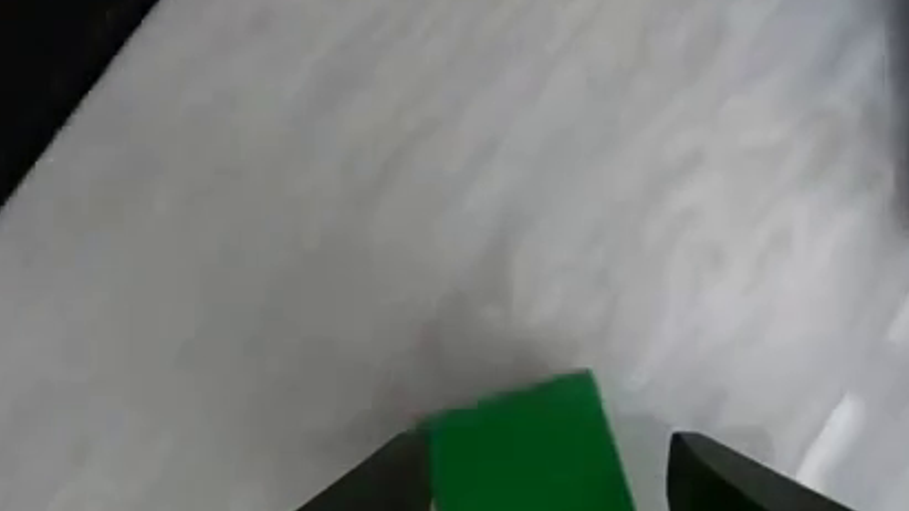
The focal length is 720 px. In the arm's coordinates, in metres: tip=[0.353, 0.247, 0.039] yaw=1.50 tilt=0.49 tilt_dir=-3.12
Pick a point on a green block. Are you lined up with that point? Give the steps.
Green block: pixel (534, 503)
Going straight down, the gripper lands at: (541, 468)
Error right in the image ≈ -0.002 m
Error up in the image ≈ -0.006 m
Image right, in the arm's axes = (cos(yaw), sin(yaw)) = (cos(1.50), sin(1.50)) = (0.071, 0.997)
Image up, in the arm's axes = (-sin(yaw), cos(yaw)) = (-0.997, 0.071)
Move = error right * image right + error up * image up = -0.002 * (0.071, 0.997) + (-0.006) * (-0.997, 0.071) = (0.006, -0.002) m
Target = tip + move = (0.353, 0.247) + (0.006, -0.002) = (0.359, 0.245) m
Length of the move = sqrt(0.006^2 + (-0.002)^2) = 0.006 m
Lined up (within 0.02 m)? 0.006 < 0.02, so yes
